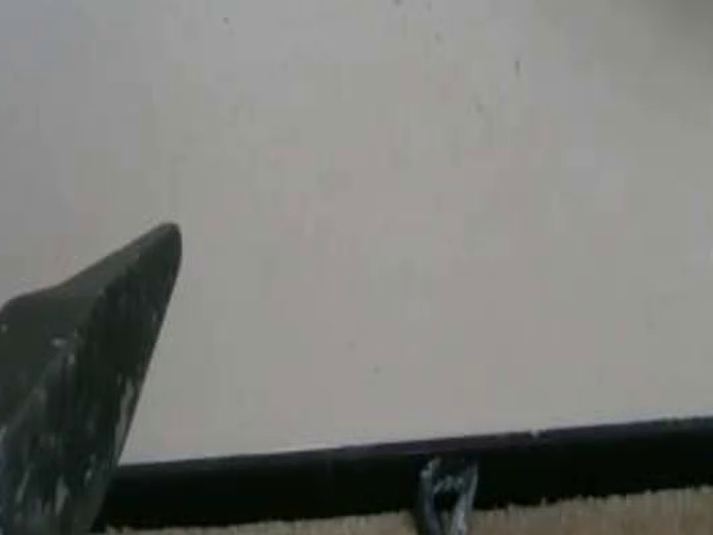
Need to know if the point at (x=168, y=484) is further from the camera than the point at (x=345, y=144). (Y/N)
Y
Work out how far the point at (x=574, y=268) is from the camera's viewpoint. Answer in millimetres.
485
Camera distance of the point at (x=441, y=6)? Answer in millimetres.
411
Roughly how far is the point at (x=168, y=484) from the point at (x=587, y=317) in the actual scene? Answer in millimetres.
367
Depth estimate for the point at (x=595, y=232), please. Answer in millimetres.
471
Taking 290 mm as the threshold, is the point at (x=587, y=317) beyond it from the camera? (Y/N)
Y
